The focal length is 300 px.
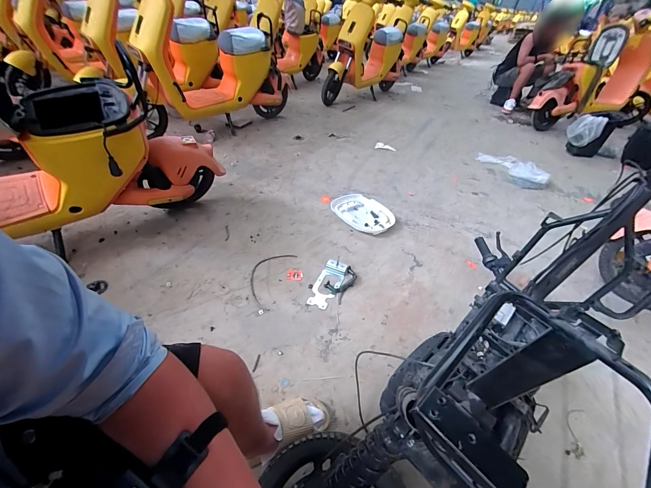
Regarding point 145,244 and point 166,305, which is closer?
point 166,305

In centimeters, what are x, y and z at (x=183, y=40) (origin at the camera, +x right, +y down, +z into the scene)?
(-106.3, -152.6, 222.1)

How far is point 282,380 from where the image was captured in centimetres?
94.1

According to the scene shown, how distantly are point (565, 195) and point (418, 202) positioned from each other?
1.009m

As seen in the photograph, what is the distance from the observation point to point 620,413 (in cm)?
92.3

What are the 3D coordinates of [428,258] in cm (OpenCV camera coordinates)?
(50.0, 6.9, 143.9)

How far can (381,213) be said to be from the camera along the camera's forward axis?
165.4cm

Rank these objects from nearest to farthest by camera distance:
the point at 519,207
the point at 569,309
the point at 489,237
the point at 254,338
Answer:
the point at 569,309
the point at 254,338
the point at 489,237
the point at 519,207

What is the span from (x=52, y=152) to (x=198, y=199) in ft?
2.248

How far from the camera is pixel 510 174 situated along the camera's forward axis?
2172 mm

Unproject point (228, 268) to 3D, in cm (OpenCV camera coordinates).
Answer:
(-41.6, 10.7, 126.7)

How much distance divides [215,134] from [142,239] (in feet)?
3.856

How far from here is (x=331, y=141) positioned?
2465 mm

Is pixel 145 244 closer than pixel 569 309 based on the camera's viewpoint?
No

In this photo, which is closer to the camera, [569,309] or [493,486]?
[493,486]

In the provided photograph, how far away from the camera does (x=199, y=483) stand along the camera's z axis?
315 mm

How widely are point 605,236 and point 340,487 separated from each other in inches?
32.46

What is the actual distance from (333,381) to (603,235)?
0.836 m

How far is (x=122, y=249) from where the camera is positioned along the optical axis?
130.8cm

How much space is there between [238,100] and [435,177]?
1587mm

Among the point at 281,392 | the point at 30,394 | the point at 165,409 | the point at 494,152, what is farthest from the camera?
the point at 494,152

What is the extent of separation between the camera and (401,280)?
4.316ft

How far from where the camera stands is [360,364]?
1007 millimetres
